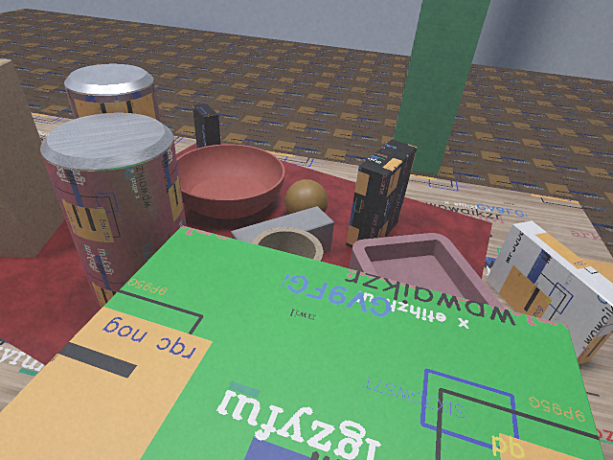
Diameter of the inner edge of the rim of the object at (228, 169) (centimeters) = 10.2
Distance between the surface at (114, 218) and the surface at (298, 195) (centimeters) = 16.5
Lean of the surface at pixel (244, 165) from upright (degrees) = 33
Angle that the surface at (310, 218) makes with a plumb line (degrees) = 90
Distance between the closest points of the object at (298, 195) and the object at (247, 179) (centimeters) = 0.7
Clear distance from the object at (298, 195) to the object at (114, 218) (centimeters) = 9.9
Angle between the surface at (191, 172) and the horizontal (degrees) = 59
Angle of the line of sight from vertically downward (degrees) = 53
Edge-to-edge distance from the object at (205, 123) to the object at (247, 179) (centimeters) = 2.6
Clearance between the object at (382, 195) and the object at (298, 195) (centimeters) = 3.0
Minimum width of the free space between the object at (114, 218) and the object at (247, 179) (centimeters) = 4.7
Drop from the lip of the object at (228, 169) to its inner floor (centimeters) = 2.8
